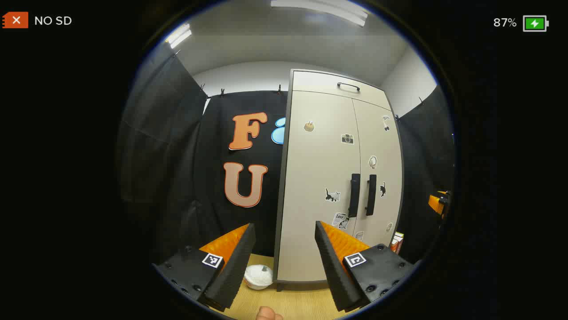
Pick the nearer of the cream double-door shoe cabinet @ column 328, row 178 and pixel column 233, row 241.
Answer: pixel column 233, row 241
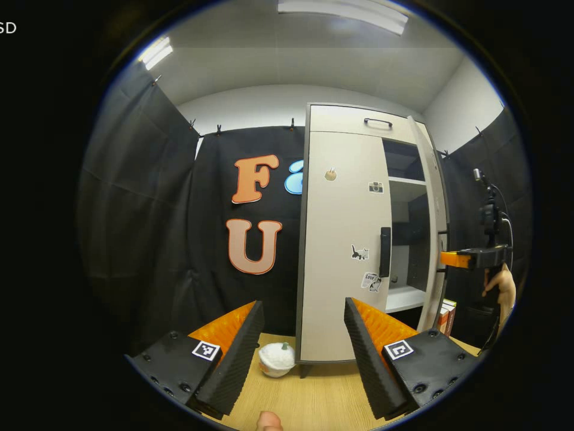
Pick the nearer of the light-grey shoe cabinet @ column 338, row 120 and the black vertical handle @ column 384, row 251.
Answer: black vertical handle
